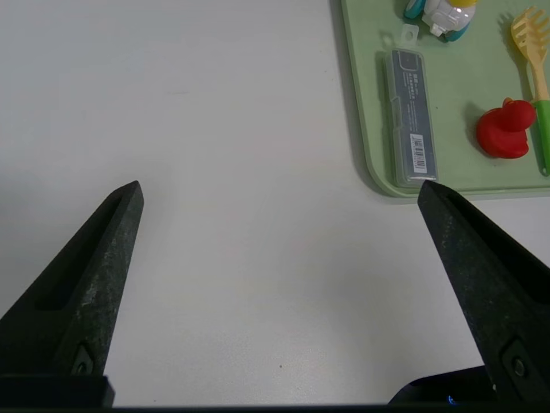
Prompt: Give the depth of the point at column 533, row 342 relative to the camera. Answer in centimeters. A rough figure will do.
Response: About 8 centimeters.

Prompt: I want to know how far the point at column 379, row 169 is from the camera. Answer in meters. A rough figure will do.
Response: It's roughly 0.32 meters from the lens.

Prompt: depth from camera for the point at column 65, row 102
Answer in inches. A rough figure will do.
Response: Its depth is about 10 inches.

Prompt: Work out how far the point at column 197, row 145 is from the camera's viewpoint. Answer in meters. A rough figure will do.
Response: About 0.28 meters from the camera.

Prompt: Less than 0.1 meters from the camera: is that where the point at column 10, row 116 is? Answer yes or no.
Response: No.

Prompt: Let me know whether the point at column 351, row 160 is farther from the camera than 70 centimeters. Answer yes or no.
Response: No.

